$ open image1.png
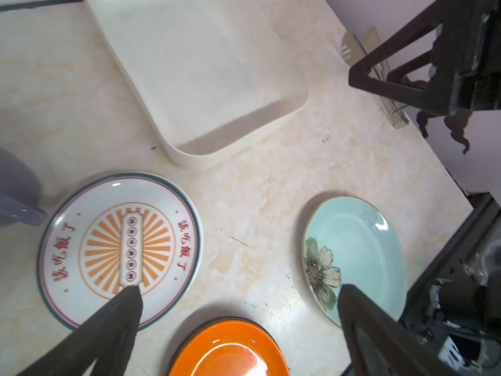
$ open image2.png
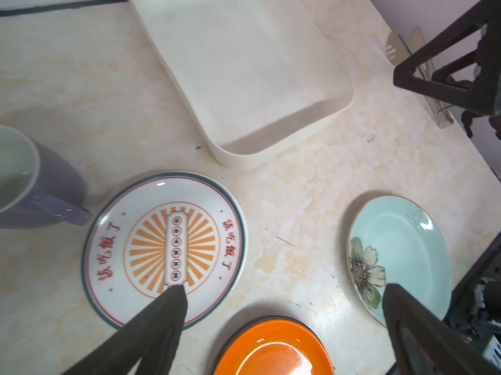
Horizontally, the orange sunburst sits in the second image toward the left.
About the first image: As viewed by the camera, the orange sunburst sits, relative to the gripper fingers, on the left.
